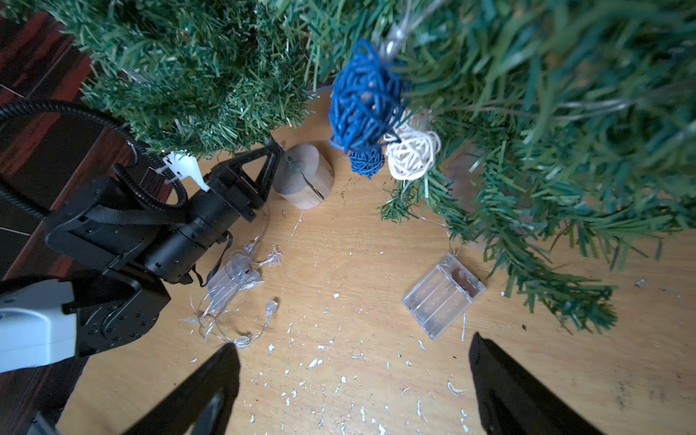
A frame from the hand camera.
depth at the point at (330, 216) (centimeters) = 39
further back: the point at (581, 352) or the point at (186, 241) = point at (186, 241)
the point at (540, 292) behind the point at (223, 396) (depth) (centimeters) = 5
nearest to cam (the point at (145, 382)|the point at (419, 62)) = point at (419, 62)
